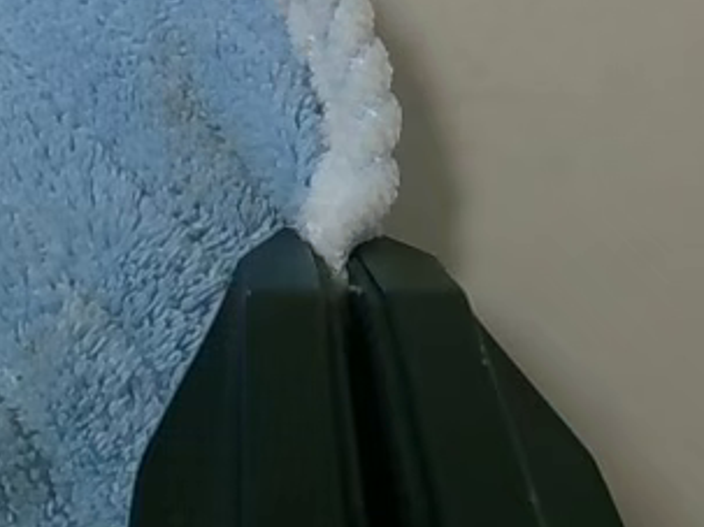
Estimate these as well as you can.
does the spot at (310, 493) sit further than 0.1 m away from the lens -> Nope.
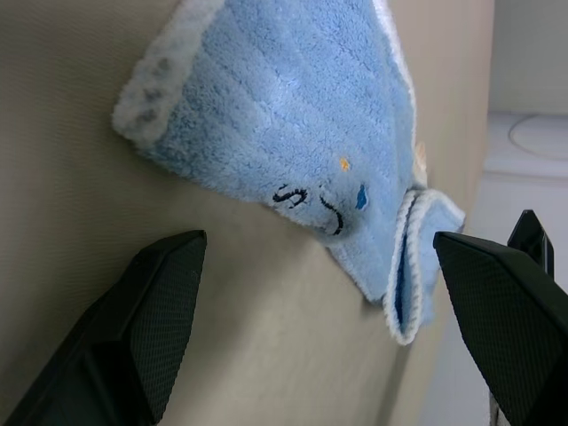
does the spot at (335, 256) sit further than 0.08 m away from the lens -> Yep.
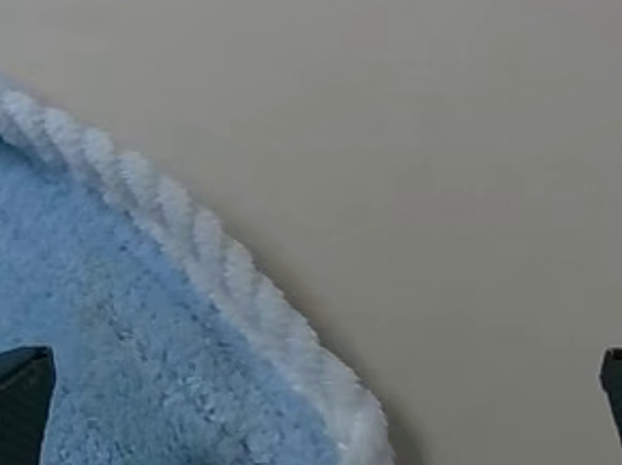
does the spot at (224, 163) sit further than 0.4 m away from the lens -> Nope.
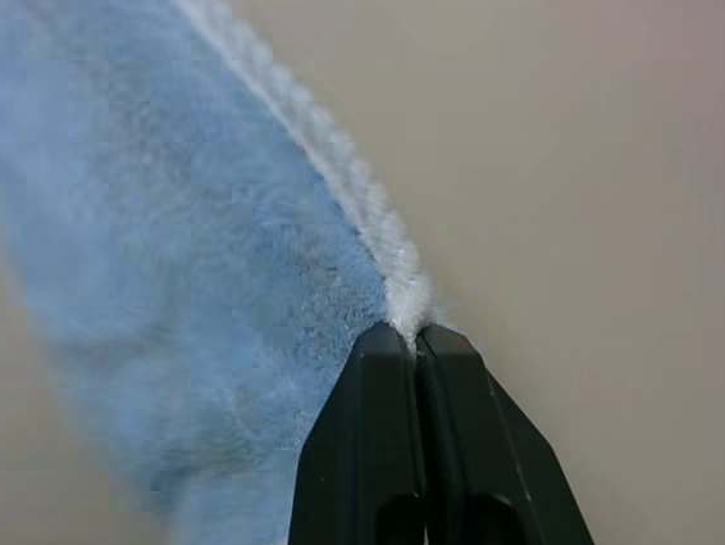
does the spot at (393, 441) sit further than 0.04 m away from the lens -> Yep.
